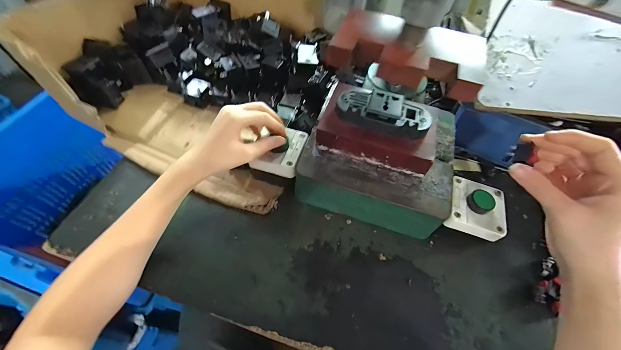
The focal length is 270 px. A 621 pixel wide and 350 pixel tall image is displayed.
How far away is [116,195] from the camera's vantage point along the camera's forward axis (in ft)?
1.202

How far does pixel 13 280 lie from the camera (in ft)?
1.469

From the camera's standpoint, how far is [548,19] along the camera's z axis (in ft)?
1.130

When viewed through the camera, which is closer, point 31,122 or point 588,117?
point 588,117

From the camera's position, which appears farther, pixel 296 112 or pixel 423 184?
pixel 296 112

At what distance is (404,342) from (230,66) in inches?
17.72

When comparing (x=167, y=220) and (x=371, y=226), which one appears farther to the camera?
(x=371, y=226)

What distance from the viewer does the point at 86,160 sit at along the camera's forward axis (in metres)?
0.773

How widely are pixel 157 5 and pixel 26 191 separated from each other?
23.55 inches

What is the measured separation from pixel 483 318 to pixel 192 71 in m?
0.551

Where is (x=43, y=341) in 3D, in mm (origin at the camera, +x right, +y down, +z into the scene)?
(-234, 145, 235)

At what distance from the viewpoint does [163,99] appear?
454 millimetres

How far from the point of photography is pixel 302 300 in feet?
1.026

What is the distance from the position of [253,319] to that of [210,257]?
89 millimetres

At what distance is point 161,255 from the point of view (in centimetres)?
31.8

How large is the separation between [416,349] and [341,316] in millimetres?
85

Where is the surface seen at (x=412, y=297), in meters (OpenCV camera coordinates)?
(0.122, 0.147, 0.320)

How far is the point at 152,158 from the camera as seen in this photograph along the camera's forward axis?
39.7cm

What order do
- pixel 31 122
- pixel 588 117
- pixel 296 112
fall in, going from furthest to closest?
pixel 31 122 > pixel 296 112 > pixel 588 117

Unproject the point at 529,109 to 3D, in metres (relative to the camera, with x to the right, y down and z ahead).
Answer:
(0.249, -0.074, 0.304)

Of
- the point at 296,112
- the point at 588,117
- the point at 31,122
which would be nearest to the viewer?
the point at 588,117

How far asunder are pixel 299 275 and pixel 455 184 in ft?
0.747

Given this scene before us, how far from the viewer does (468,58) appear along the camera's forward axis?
0.257 meters
